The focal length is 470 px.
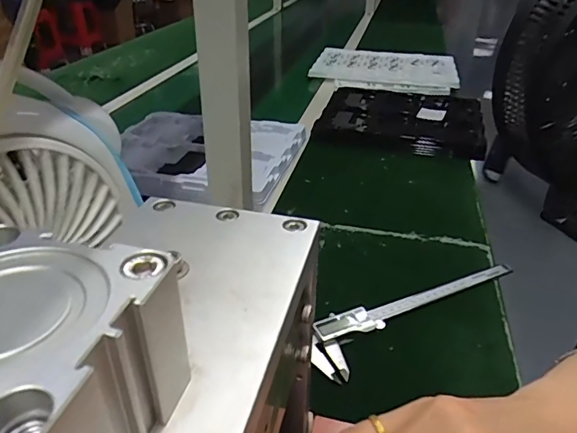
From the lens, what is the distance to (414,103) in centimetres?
102.4

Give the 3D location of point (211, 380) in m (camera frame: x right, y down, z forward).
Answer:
(-0.021, 0.045, 0.129)

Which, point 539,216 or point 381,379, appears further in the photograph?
point 539,216

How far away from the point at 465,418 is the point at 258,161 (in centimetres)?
61.2

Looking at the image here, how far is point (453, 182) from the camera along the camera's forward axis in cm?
76.3

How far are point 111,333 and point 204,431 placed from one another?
43mm

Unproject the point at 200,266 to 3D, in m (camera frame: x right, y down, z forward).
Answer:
(-0.032, 0.018, 0.172)

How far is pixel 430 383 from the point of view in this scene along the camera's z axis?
0.425 metres

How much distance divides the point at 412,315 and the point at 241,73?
30.6cm

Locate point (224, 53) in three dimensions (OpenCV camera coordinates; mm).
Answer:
(-62, -158, 458)

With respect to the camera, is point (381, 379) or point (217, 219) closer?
point (217, 219)

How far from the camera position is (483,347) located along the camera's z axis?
0.461 metres

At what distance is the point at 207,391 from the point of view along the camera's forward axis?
12.7 centimetres

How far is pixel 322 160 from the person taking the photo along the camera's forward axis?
0.814 meters

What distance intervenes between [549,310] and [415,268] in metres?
1.881

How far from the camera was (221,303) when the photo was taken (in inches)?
6.13

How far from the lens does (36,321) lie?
0.095m

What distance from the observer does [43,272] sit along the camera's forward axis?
107 mm

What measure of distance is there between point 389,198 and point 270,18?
5.857 feet

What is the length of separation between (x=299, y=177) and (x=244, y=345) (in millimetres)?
636

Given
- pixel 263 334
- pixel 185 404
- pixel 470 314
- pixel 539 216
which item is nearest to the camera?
pixel 185 404

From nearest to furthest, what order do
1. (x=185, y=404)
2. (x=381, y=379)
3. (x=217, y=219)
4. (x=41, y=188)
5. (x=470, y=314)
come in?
(x=185, y=404)
(x=217, y=219)
(x=41, y=188)
(x=381, y=379)
(x=470, y=314)

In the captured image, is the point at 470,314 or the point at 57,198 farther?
the point at 470,314
